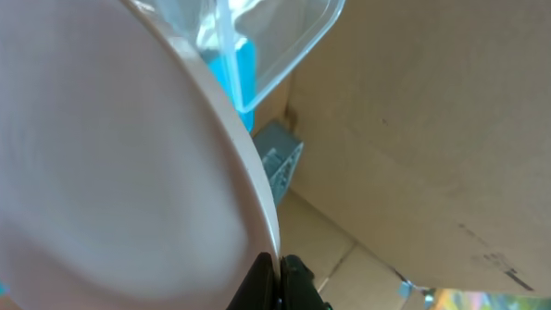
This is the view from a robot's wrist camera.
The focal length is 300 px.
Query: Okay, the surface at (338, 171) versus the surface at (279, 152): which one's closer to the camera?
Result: the surface at (279, 152)
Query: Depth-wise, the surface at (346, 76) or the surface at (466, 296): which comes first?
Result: the surface at (346, 76)
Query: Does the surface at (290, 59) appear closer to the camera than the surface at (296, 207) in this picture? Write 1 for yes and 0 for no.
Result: 1
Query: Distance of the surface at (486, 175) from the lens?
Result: 529 mm
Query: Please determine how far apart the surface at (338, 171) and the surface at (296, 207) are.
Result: 447 mm
